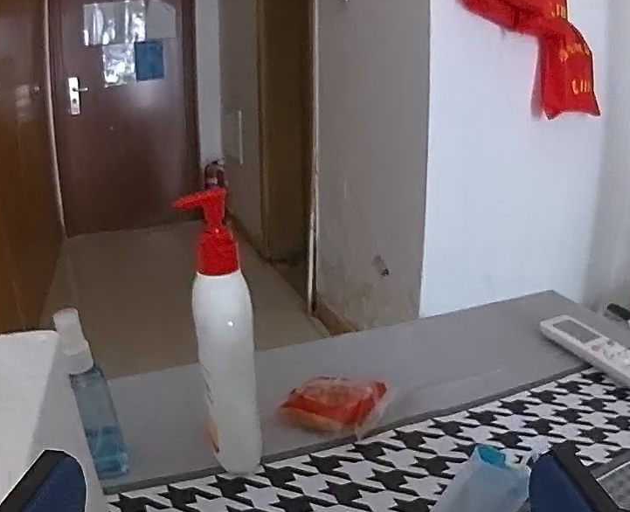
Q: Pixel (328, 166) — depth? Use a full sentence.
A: Pixel (328, 166) sits 205 centimetres from the camera.
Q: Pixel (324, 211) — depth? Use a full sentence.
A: Pixel (324, 211) sits 215 centimetres from the camera.
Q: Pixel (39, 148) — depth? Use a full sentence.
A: Pixel (39, 148) sits 282 centimetres from the camera.
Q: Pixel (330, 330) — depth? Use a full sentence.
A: Pixel (330, 330) sits 219 centimetres from the camera.
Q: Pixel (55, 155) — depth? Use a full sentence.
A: Pixel (55, 155) sits 339 centimetres from the camera.
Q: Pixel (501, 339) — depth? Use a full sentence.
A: Pixel (501, 339) sits 56 centimetres from the camera.
